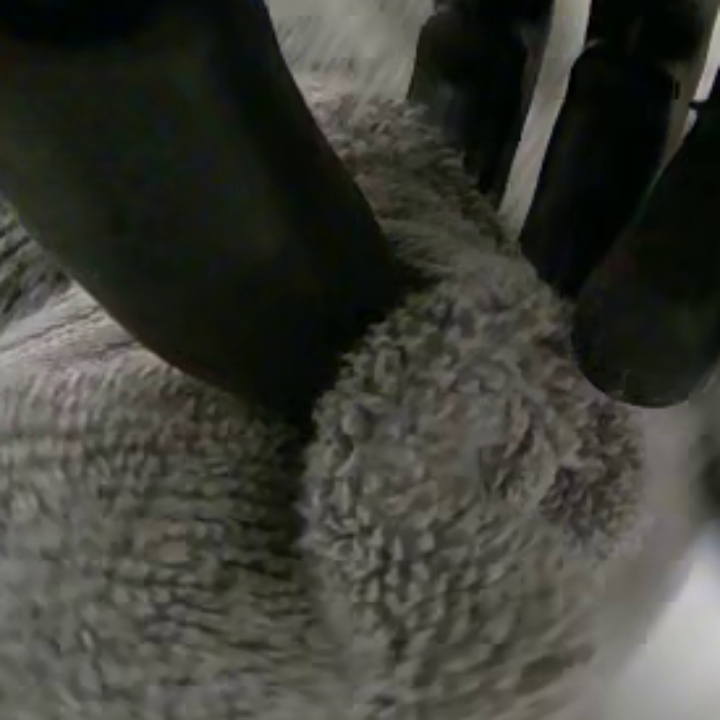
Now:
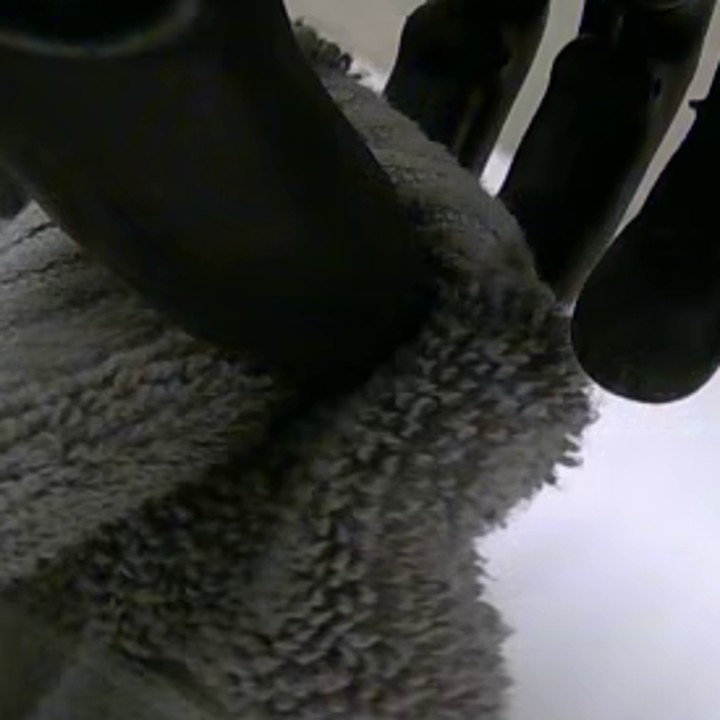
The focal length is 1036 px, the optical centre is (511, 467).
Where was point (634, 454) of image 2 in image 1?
out of view
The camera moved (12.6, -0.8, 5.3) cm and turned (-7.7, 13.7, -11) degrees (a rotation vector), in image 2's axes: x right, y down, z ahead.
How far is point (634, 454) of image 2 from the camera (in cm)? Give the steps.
In image 1: out of view, so can't triangulate
Depth by eye ~ 44.0 cm
